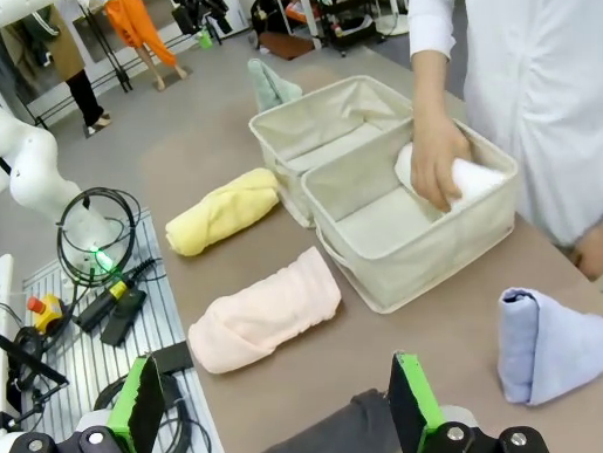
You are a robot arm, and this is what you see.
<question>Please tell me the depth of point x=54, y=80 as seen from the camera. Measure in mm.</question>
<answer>3404mm</answer>
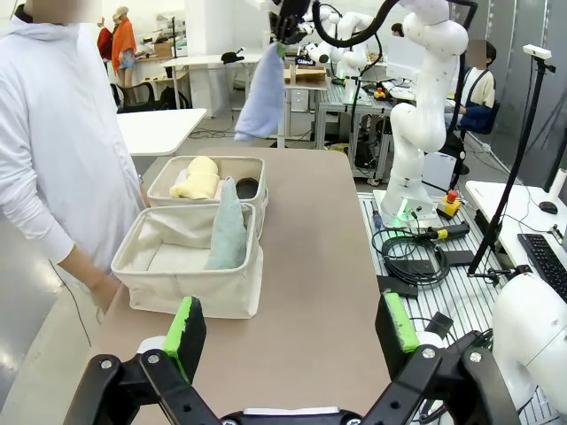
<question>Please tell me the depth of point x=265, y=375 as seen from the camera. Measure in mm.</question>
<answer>522mm</answer>
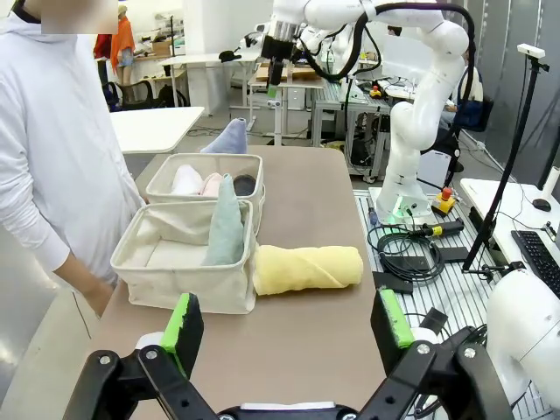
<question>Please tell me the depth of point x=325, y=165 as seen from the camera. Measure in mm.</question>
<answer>1133mm</answer>
